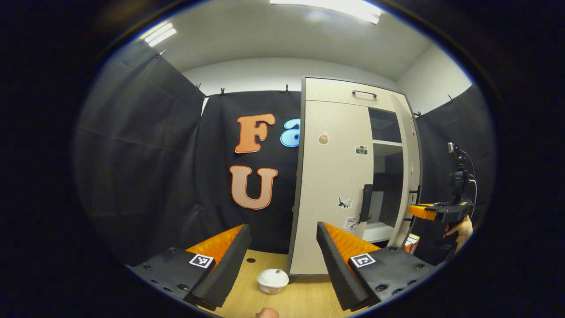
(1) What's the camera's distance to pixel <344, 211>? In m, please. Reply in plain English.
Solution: Relative to the camera, pixel <344, 211> sits at a depth of 0.421 m.
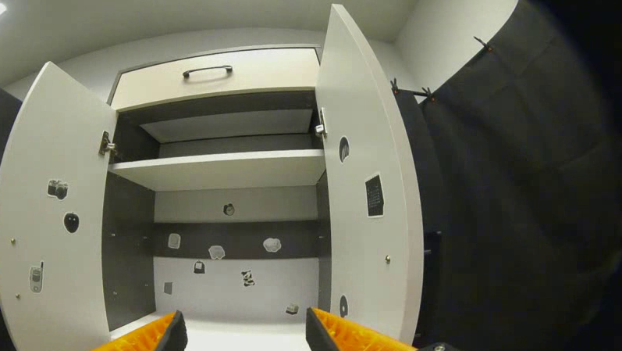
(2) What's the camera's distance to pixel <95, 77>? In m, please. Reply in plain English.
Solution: Relative to the camera, pixel <95, 77> sits at a depth of 1.231 m.
